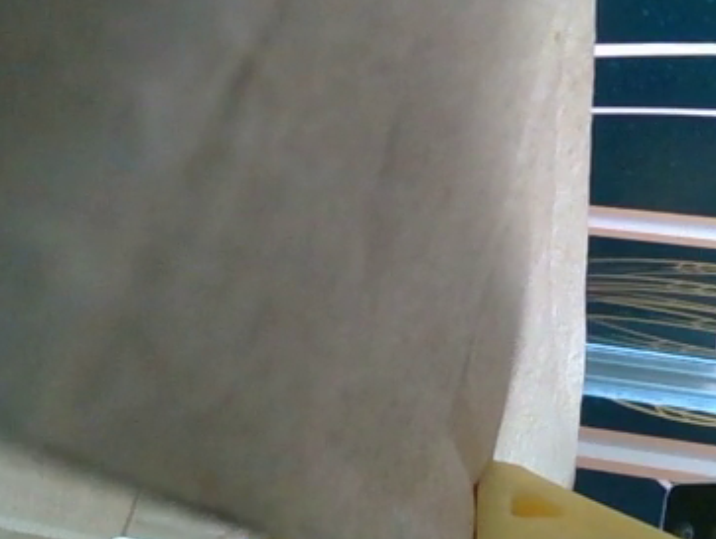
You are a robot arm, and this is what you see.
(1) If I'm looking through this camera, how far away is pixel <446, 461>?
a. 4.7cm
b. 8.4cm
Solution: b
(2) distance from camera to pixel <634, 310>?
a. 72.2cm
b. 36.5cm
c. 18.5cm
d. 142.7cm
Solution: a
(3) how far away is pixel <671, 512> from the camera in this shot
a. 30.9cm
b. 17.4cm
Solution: a
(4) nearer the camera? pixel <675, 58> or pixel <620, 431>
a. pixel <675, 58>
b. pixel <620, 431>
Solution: a
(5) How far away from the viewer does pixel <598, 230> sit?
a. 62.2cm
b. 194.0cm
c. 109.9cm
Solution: a
